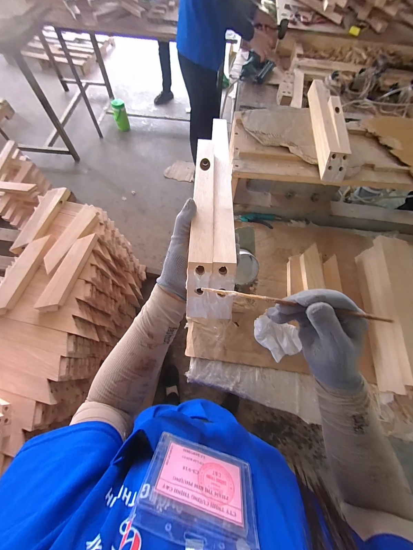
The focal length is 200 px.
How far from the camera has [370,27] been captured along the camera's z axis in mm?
1316

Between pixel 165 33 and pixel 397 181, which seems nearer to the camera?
pixel 397 181

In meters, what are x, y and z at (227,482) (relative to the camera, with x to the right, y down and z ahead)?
(0.021, 0.201, 0.198)

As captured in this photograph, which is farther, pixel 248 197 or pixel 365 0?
pixel 365 0

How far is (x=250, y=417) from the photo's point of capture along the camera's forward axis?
121.4 cm

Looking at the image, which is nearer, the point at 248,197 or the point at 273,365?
the point at 273,365

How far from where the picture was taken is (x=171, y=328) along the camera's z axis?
297 mm

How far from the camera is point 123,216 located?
1.69 meters

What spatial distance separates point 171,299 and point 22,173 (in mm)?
1847

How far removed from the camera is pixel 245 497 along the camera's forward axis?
190 millimetres

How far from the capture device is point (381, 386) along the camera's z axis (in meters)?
0.62

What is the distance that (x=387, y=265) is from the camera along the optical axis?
0.65m

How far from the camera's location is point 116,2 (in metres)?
1.52

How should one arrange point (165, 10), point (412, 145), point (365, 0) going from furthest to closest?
point (165, 10) → point (365, 0) → point (412, 145)

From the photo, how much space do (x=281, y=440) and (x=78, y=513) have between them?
1436 mm

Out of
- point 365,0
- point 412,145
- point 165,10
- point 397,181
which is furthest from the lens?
point 165,10

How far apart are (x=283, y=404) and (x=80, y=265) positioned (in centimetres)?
79.4

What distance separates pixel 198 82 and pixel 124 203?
1.05 metres

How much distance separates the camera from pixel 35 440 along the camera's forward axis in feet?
0.76

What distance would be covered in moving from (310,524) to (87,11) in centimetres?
270.3

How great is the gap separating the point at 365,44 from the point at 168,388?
2.50 m

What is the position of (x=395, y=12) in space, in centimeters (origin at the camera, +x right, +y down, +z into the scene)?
(118.5, -164.0, 128.4)

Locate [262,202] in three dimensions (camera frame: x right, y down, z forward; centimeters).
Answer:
(23.1, -30.1, 84.6)
